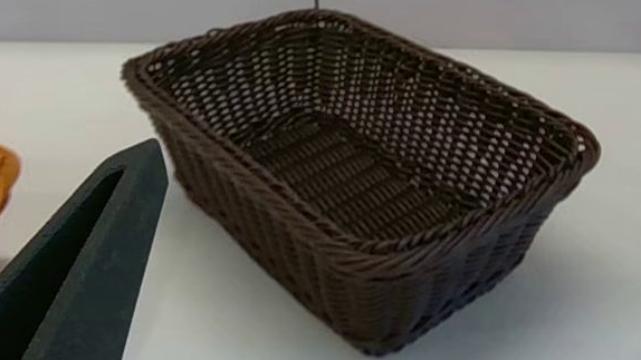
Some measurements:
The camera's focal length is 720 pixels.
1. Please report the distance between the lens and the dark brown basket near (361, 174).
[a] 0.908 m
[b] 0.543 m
[b] 0.543 m
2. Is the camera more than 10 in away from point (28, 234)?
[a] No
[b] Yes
[b] Yes
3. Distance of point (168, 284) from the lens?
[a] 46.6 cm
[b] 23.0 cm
[a] 46.6 cm
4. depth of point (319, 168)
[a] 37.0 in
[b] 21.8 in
[b] 21.8 in
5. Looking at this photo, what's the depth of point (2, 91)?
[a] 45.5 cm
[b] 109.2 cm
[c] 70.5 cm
[c] 70.5 cm
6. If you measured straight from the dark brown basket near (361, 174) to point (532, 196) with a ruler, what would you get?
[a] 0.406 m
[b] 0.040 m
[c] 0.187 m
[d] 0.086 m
[c] 0.187 m
